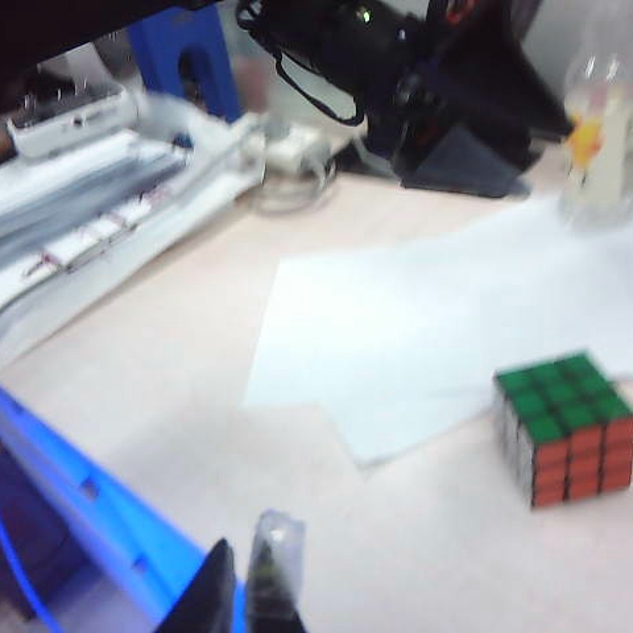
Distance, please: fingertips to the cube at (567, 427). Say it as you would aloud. eleven inches
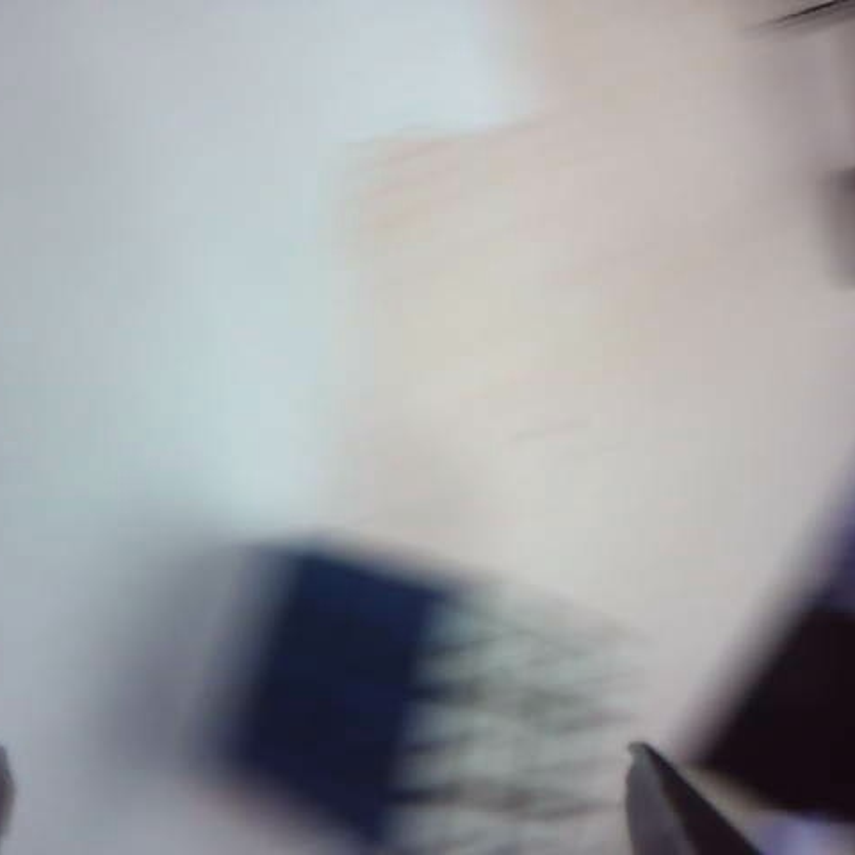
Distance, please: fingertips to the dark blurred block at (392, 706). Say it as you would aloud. two inches
